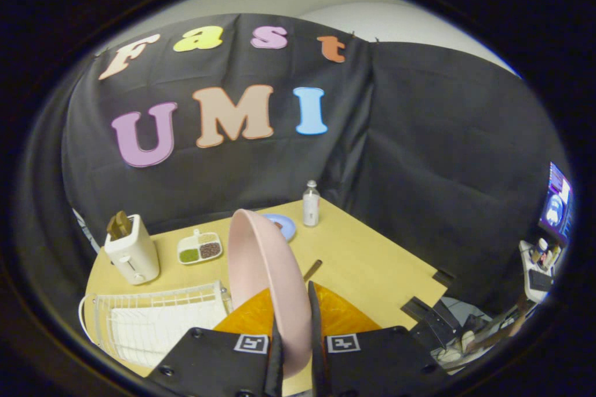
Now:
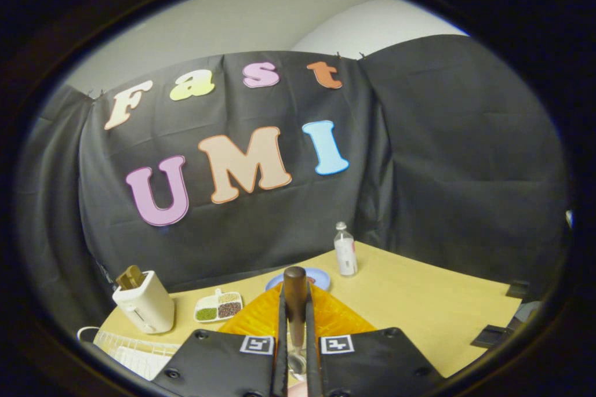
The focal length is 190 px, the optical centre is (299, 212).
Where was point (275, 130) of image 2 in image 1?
[269, 89]
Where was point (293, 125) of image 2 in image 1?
[286, 87]
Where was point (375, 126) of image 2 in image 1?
[363, 100]
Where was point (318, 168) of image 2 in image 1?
[299, 128]
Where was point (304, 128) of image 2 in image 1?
[296, 91]
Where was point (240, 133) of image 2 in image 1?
[235, 86]
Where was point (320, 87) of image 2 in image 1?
[323, 58]
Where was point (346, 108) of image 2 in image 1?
[340, 81]
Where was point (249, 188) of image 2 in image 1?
[233, 136]
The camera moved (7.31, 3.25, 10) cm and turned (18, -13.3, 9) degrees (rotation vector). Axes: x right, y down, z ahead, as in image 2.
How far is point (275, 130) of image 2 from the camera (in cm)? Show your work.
Match in image 1: (269, 89)
Lens distortion: too large to triangulate
Depth ≈ 84.7 cm
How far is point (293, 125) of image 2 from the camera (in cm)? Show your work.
Match in image 1: (286, 87)
Lens distortion: too large to triangulate
Depth ≈ 88.1 cm
